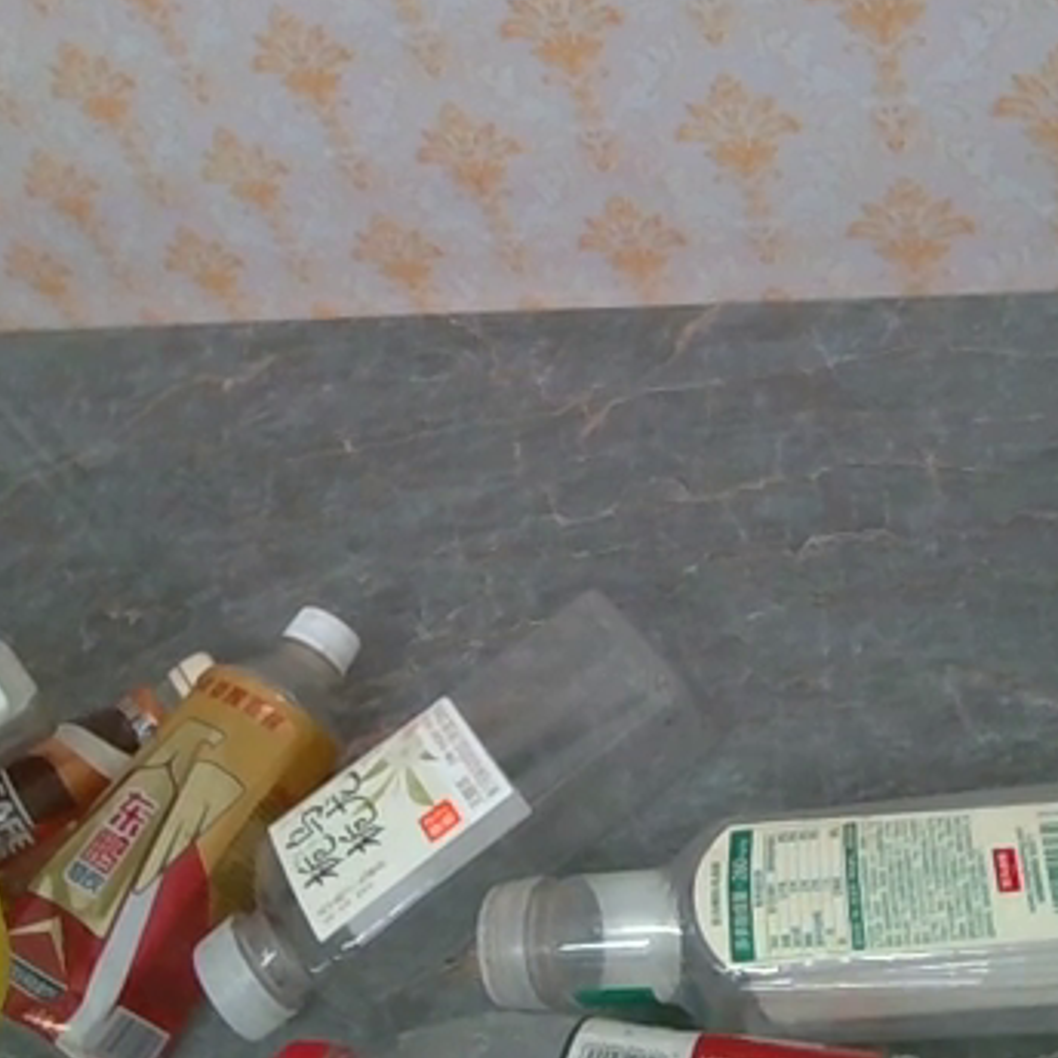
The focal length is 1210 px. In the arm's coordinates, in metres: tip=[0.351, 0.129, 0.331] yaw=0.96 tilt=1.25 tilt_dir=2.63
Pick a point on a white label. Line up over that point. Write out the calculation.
White label: pixel (429, 798)
Spot straight below the gripper: below the image
Offset right in the image: about -0.141 m
Offset up in the image: about 0.171 m
Image right, in the arm's axes = (cos(yaw), sin(yaw)) = (cos(0.96), sin(0.96)) = (0.574, 0.819)
Image up, in the arm's axes = (-sin(yaw), cos(yaw)) = (-0.819, 0.574)
Move = offset right * image right + offset up * image up = -0.141 * (0.574, 0.819) + 0.171 * (-0.819, 0.574) = (-0.221, -0.017) m
New position = tip + move = (0.351, 0.129) + (-0.221, -0.017) = (0.130, 0.112) m
Length of the move = sqrt((-0.221)^2 + (-0.017)^2) = 0.222 m
Lined up before the move (within 0.02 m)? 0.222 >= 0.02, so no
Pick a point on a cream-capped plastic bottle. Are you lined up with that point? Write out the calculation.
Cream-capped plastic bottle: pixel (988, 911)
Spot straight below the gripper: below the image
Offset right in the image: about 0.034 m
Offset up in the image: about 0.101 m
Image right, in the arm's axes = (cos(yaw), sin(yaw)) = (cos(0.96), sin(0.96)) = (0.574, 0.819)
Image up, in the arm's axes = (-sin(yaw), cos(yaw)) = (-0.819, 0.574)
Move = offset right * image right + offset up * image up = 0.034 * (0.574, 0.819) + 0.101 * (-0.819, 0.574) = (-0.063, 0.086) m
New position = tip + move = (0.351, 0.129) + (-0.063, 0.086) = (0.288, 0.215) m
Length of the move = sqrt((-0.063)^2 + 0.086^2) = 0.107 m
Lined up (within 0.02 m)? 0.107 >= 0.02, so no
